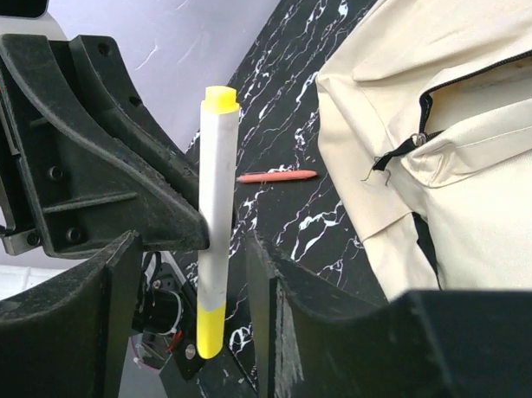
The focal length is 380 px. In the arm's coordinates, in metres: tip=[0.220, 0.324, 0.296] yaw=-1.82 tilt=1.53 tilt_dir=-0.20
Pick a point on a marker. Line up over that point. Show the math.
Marker: at (220, 107)
Spot straight below the gripper: (192, 238)
Offset right in the picture ≈ 0.045 m
Offset up in the picture ≈ 0.019 m
Picture right, in the arm's axes = (cos(yaw), sin(yaw)) = (cos(-1.82), sin(-1.82)) = (-0.247, -0.969)
Picture up, in the arm's axes = (-sin(yaw), cos(yaw)) = (0.969, -0.247)
Move = offset right × picture right + offset up × picture up = 0.045 × (-0.247, -0.969) + 0.019 × (0.969, -0.247) = (0.007, -0.048) m
Target = tip + move = (0.220, 0.324) + (0.007, -0.048) = (0.227, 0.276) m
Distance to move = √(0.007² + (-0.048)²) = 0.049 m
Already lined up (within 0.02 m)? 0.049 ≥ 0.02, so no
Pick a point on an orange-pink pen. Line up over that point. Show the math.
Orange-pink pen: at (291, 175)
Spot straight below the gripper: (192, 238)
Offset right in the picture ≈ -0.109 m, ignoring height (the point only appears right of the landing spot because of the viewpoint)
Offset up in the picture ≈ 0.239 m
Picture right, in the arm's axes = (cos(yaw), sin(yaw)) = (cos(-1.82), sin(-1.82)) = (-0.247, -0.969)
Picture up, in the arm's axes = (-sin(yaw), cos(yaw)) = (0.969, -0.247)
Move = offset right × picture right + offset up × picture up = -0.109 × (-0.247, -0.969) + 0.239 × (0.969, -0.247) = (0.259, 0.047) m
Target = tip + move = (0.220, 0.324) + (0.259, 0.047) = (0.479, 0.371) m
Distance to move = √(0.259² + 0.047²) = 0.263 m
Already lined up (within 0.02 m)? 0.263 ≥ 0.02, so no
